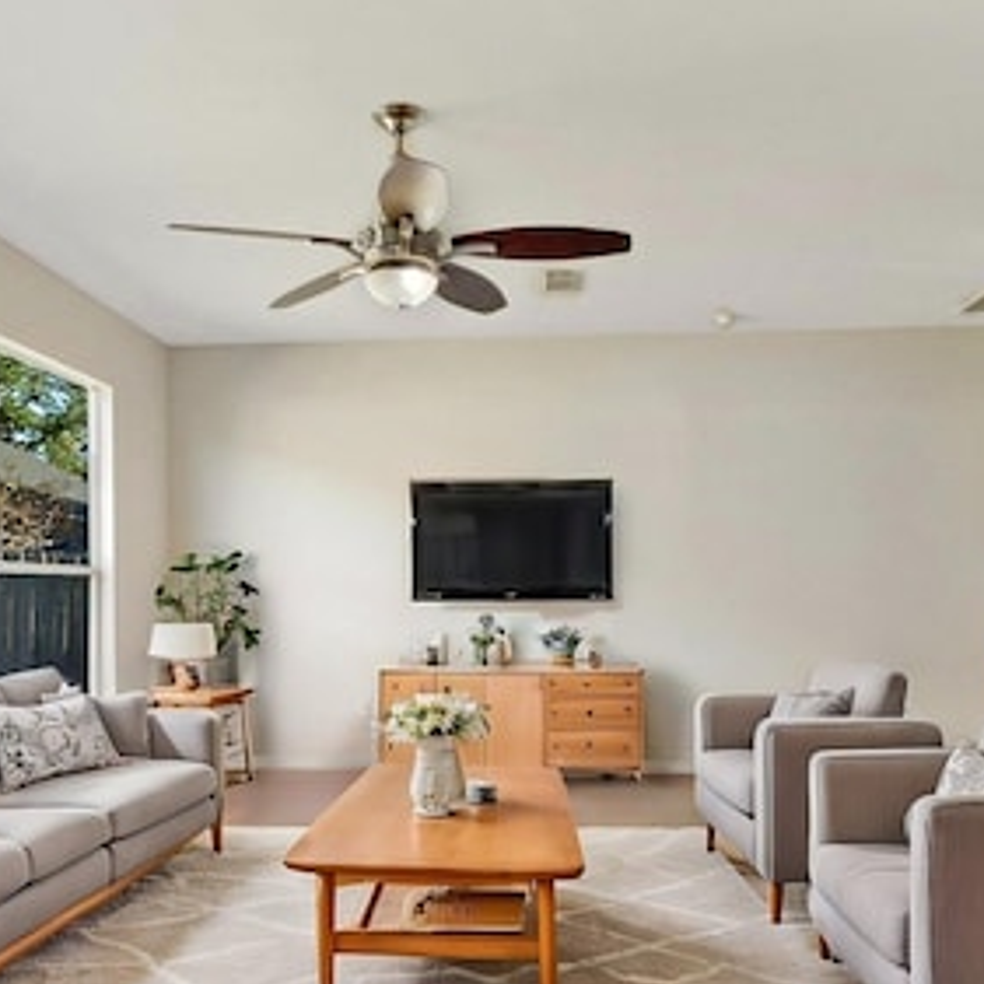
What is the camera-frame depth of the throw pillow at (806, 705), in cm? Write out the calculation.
Edge pixels: (772, 706), (852, 702)
Real size across the view: about 34.5 cm
Size in pixels = sqrt((852 - 772)^2 + (706 - 702)^2) = 80 px
Focal length: about 1130 px
Distance from the camera = focal length * real size / size in pixels = 1130 * 34.5 / 80 = 487.3 cm
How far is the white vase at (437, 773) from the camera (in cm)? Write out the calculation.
Edge pixels: (437, 737), (437, 819)
Real size across the view: about 28.5 cm
Size in pixels = 819 - 737 = 82 px
Distance from the camera = focal length * real size / size in pixels = 1130 * 28.5 / 82 = 392.7 cm
